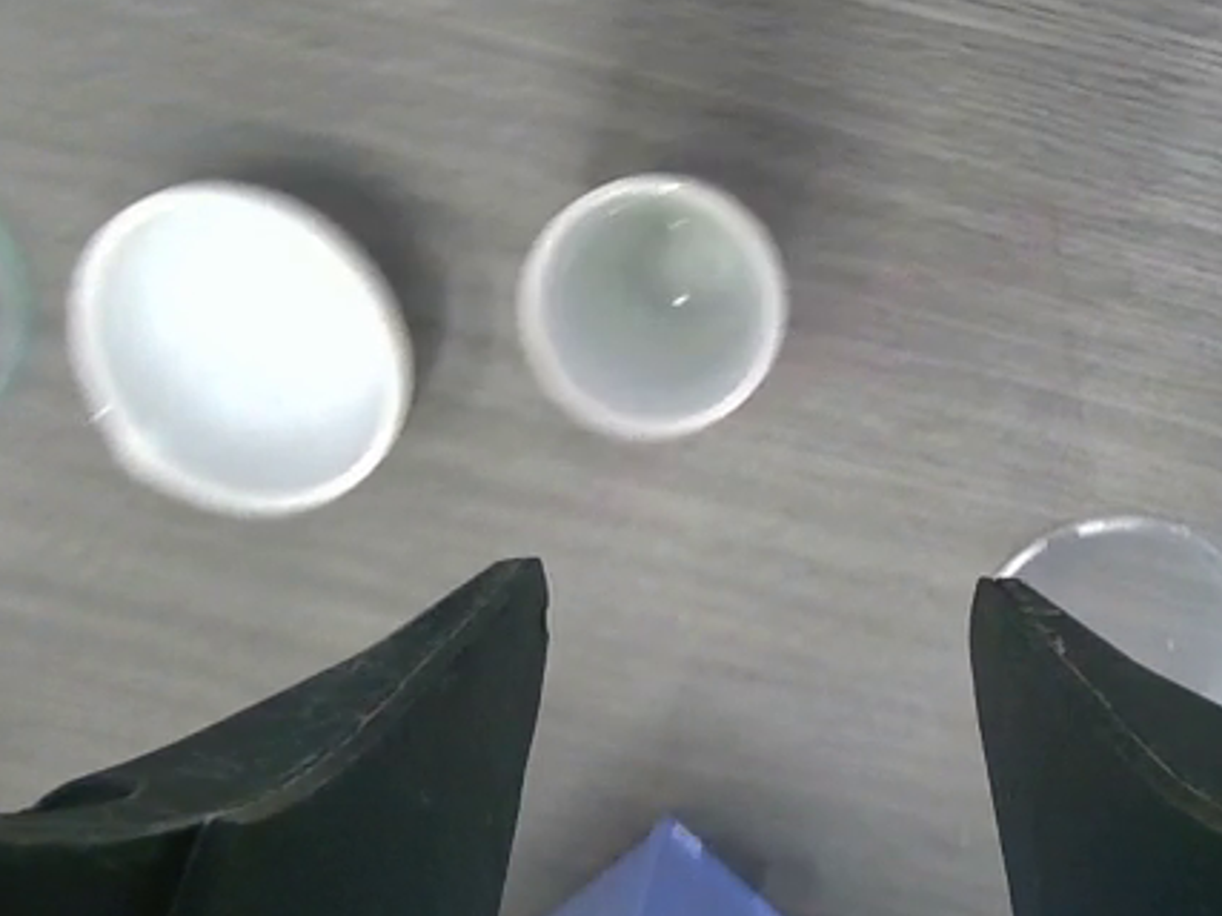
The small white cup near (651, 304) has a depth from the camera of 22.8 cm.
For the shallow white dish near (238, 339), the width is 6.8 cm.
